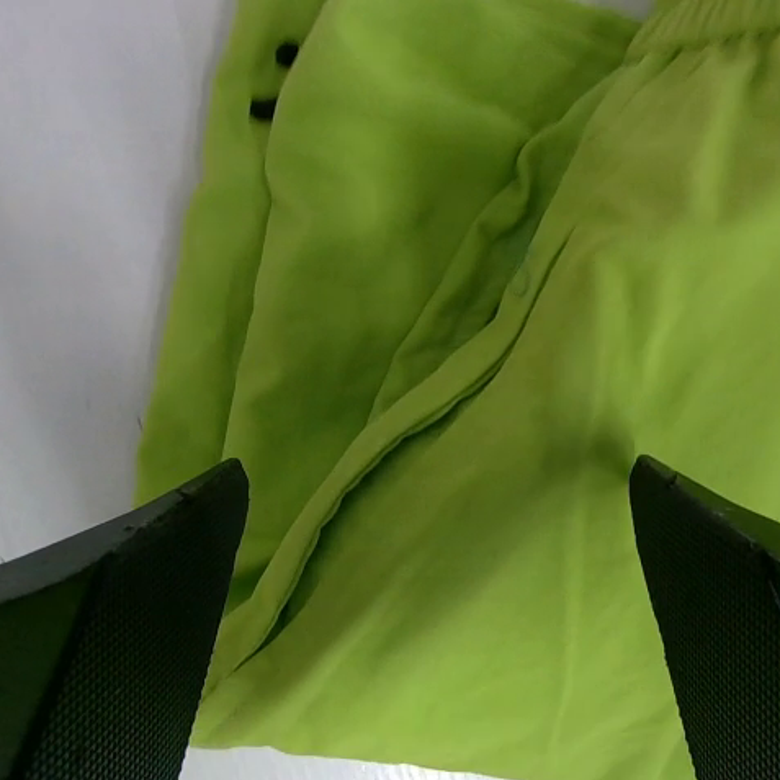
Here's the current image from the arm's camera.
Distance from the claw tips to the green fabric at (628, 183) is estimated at 3.4 in.
